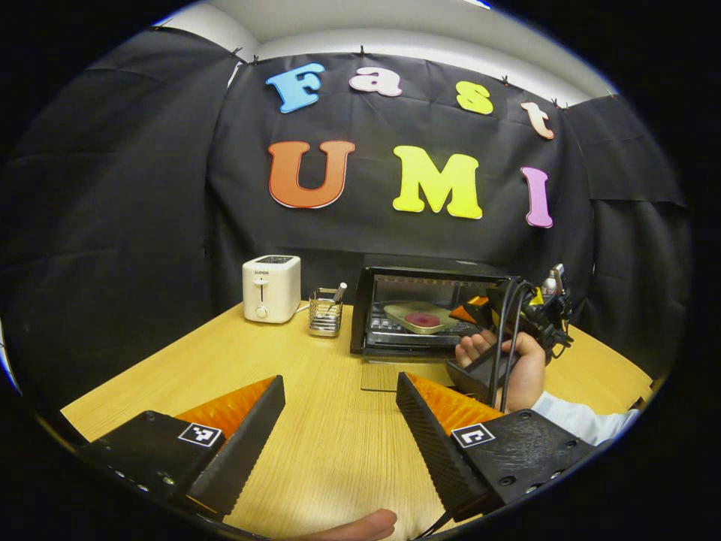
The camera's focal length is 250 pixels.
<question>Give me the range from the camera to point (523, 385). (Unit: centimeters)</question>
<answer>18.8</answer>
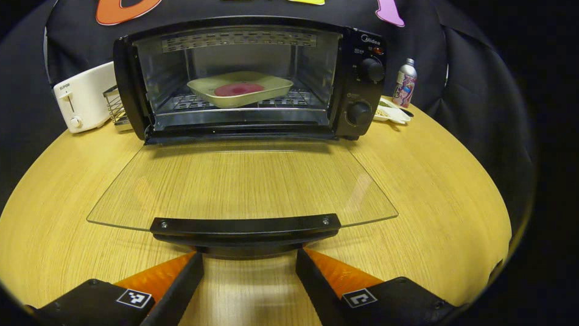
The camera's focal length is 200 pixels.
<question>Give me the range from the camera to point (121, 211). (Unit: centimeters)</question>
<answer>14.6</answer>
